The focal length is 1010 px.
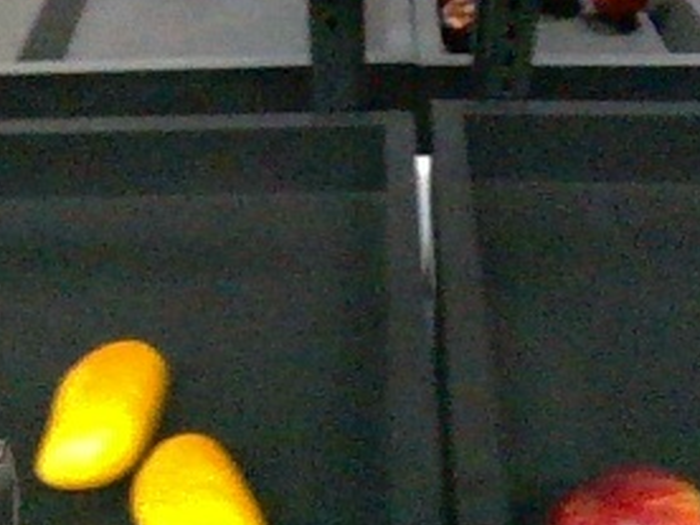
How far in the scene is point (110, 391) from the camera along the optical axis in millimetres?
649

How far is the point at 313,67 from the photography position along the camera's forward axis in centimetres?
86.9

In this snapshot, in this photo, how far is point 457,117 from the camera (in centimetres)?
87.7

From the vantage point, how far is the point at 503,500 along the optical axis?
522mm

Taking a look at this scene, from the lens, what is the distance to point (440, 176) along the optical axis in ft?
2.652

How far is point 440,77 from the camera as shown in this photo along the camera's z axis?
90.2cm

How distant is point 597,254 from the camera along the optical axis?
0.841 metres

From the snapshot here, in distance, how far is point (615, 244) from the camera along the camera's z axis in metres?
0.854
